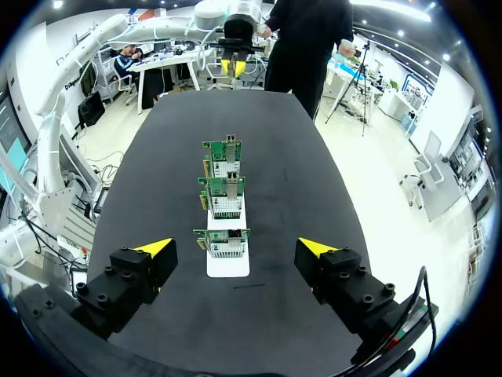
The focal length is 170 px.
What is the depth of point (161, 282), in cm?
8.0
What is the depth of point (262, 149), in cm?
46.8
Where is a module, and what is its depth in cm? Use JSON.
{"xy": [222, 161], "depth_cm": 29.7}
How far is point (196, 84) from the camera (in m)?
1.99
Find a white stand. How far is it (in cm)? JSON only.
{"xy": [220, 267], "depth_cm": 28.1}
